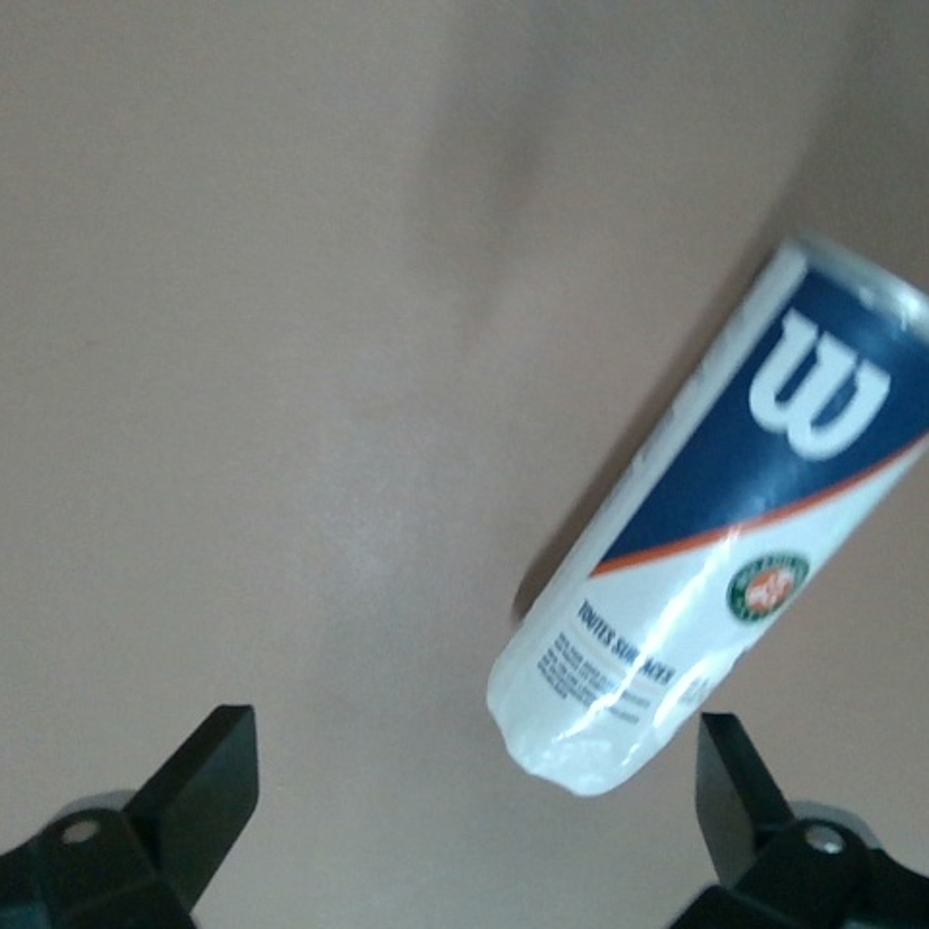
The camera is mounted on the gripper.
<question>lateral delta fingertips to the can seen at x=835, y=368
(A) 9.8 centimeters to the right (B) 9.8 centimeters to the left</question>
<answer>(A) 9.8 centimeters to the right</answer>
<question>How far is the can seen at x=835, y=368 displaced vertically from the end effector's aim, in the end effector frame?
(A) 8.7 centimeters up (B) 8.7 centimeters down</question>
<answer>(A) 8.7 centimeters up</answer>
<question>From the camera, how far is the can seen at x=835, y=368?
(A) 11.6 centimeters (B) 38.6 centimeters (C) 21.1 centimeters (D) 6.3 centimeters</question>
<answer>(C) 21.1 centimeters</answer>
